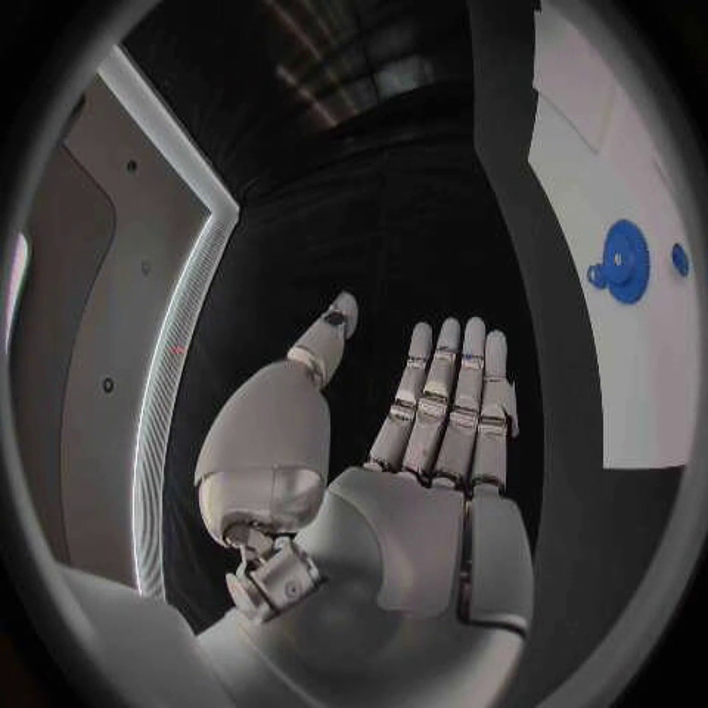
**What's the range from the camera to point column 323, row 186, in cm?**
~105.7 cm

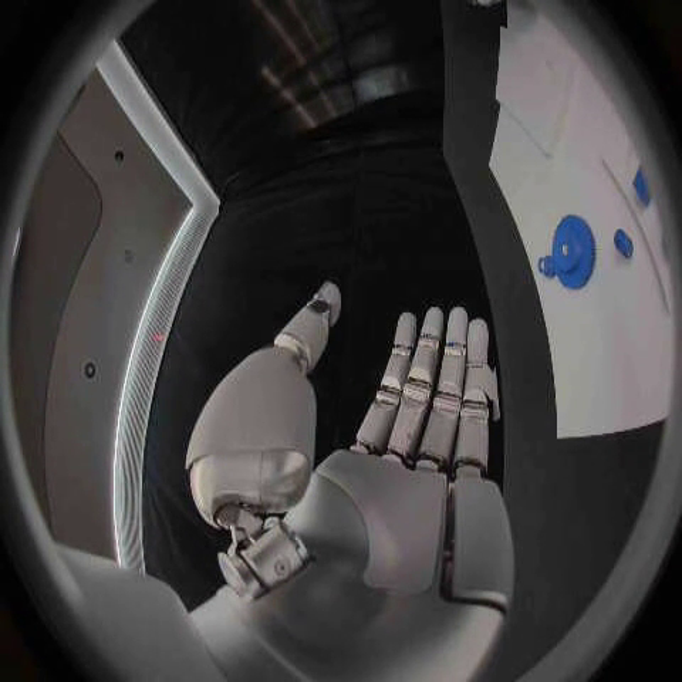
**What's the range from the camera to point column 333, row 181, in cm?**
~99.7 cm

